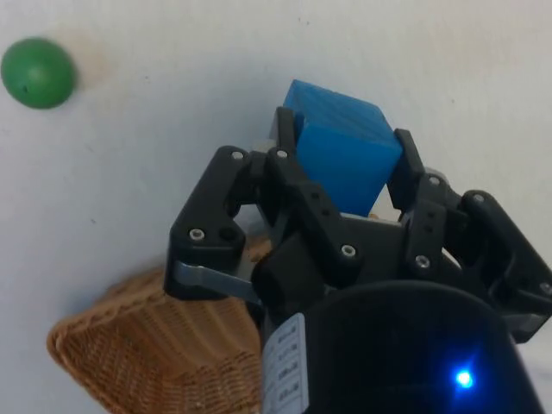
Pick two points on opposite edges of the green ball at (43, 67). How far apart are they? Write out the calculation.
Physical span ≈ 4.2 cm
Endpoints: (14, 97), (62, 49)
Span in pixels = √((62 - 14)² + (97 - 49)²) = 68 px
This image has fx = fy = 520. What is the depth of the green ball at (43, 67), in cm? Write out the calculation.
Depth = focal length × physical span / span in pixels = 520 × 4.2 / 68 = 32.1 cm
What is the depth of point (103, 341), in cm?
47.8
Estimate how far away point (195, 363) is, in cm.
53.7
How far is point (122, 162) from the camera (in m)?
0.404
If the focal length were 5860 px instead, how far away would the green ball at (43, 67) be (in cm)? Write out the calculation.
Depth = focal length × physical span / span in pixels = 5860 × 4.2 / 68 = 361.9 cm
